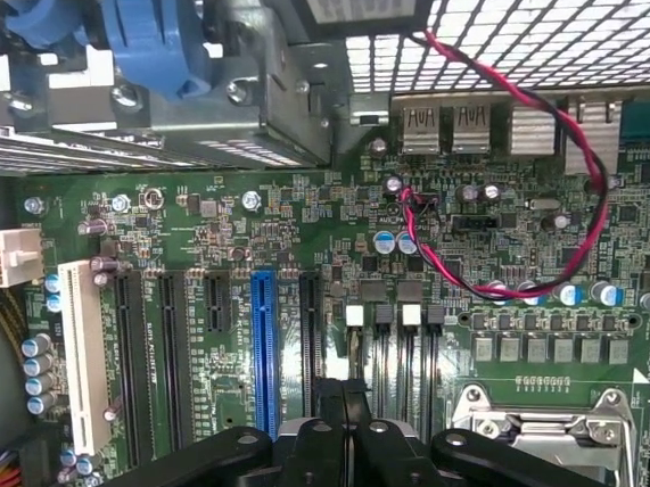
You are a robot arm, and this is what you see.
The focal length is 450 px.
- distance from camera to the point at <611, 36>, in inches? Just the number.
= 4
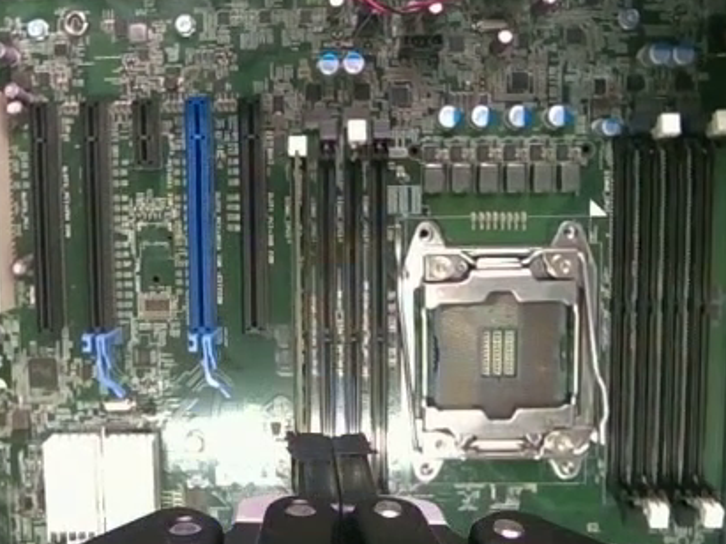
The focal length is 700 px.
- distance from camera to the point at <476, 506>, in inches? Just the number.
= 11
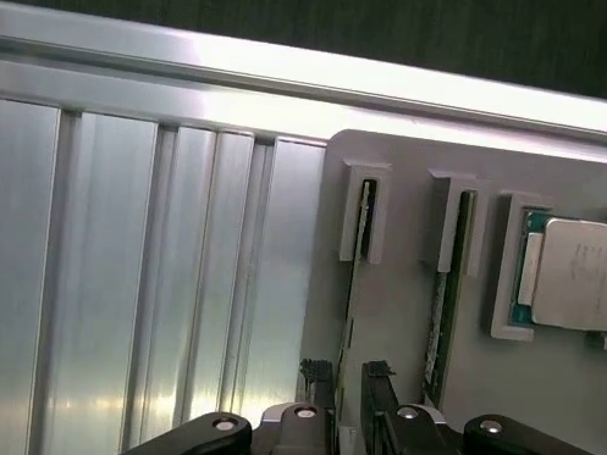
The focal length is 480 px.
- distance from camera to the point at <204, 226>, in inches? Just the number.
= 8
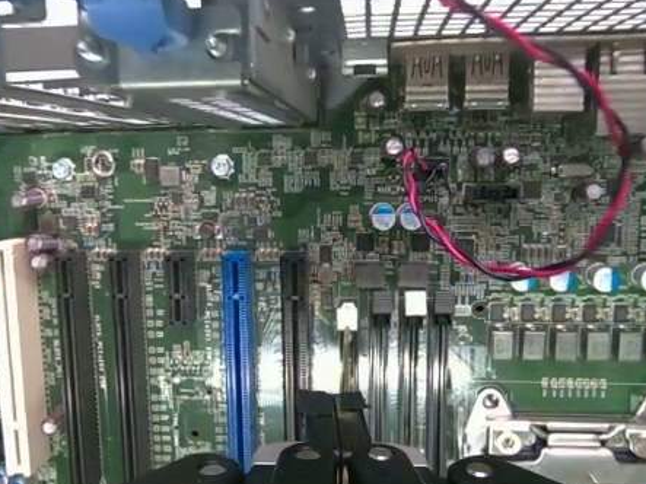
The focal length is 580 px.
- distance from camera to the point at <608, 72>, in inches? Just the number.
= 6
